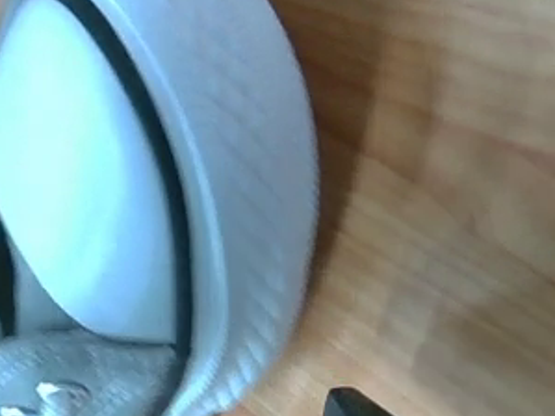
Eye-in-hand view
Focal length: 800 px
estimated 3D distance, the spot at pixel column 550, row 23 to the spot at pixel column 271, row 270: 2.1 inches
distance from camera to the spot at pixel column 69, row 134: 5.0 inches
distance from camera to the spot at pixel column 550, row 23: 4.7 inches
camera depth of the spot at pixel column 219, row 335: 5.3 inches
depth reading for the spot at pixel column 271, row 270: 5.2 inches
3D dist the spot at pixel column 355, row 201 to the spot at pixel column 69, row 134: 2.2 inches
